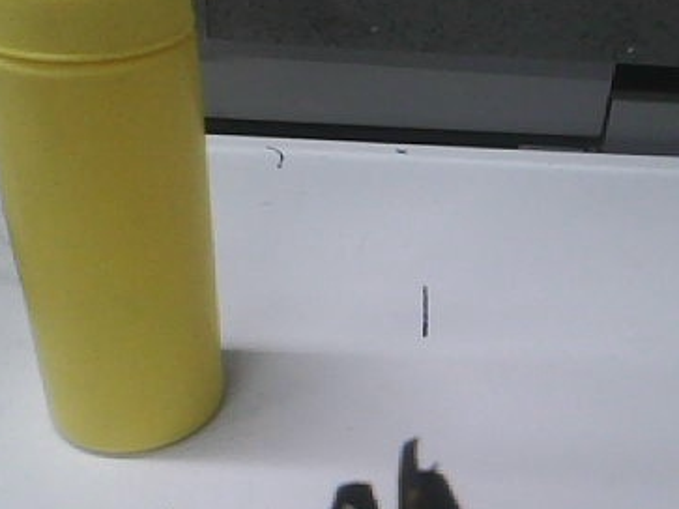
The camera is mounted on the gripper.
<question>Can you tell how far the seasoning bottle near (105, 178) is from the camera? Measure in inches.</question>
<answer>Looks like 10.5 in.</answer>
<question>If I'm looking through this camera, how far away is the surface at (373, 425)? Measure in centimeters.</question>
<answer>34.0 cm.</answer>
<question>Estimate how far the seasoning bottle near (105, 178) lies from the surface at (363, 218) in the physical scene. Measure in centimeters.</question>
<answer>21.9 cm or so.</answer>
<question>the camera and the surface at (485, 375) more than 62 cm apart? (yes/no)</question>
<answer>no</answer>
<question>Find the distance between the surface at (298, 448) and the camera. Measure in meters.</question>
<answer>Looks like 0.329 m.</answer>
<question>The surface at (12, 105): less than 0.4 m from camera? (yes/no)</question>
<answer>yes</answer>
